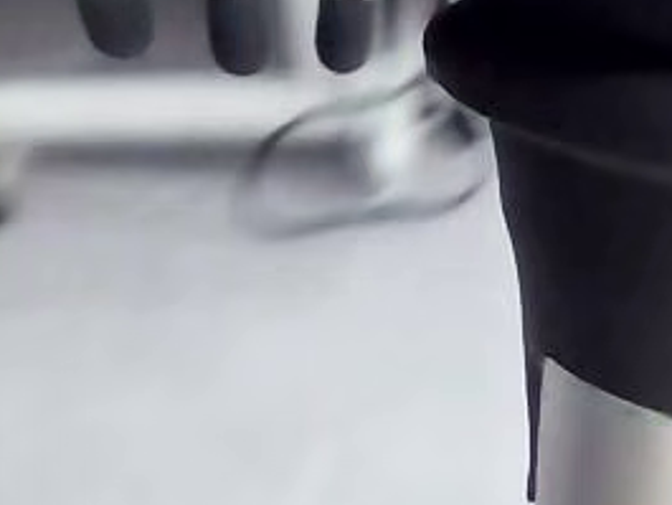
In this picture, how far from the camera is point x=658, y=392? It's about 0.074 m away.
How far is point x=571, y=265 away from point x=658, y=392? Looks like 0.014 m.
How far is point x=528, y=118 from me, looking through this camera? Around 0.067 m.
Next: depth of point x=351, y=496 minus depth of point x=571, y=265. Point x=351, y=496 sits 0.477 m further back.
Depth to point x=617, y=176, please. Its depth is about 0.068 m.
